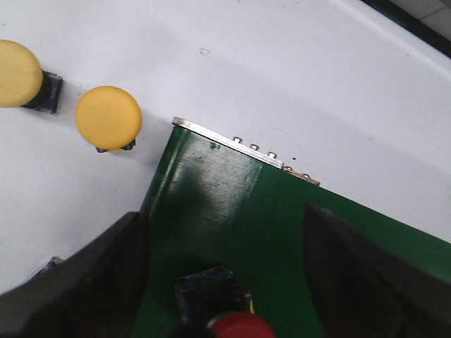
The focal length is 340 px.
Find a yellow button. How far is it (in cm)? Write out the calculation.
Pixel: (21, 72)
Edges: (21, 45), (21, 105)
Apparent size = 105 - 45 = 60 px
True size ≈ 3.3 cm
Distance from the camera = focal length × true size / apparent size = 340 × 3.3 / 60 = 18.7 cm
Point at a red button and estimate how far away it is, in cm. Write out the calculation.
Pixel: (237, 324)
Edges: (213, 324), (268, 324)
Apparent size = 268 - 213 = 55 px
True size ≈ 2.8 cm
Distance from the camera = focal length × true size / apparent size = 340 × 2.8 / 55 = 17.3 cm
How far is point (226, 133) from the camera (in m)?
0.300
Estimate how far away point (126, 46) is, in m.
0.280
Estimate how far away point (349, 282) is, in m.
0.089
